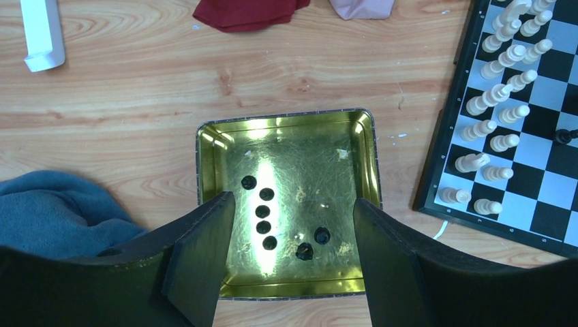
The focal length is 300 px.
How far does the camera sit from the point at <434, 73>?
32.7 cm

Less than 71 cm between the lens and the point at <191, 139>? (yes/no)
yes

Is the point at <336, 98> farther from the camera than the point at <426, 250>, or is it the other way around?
the point at <336, 98>

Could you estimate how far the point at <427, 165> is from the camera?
30.9 cm

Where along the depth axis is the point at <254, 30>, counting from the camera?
34.5 cm

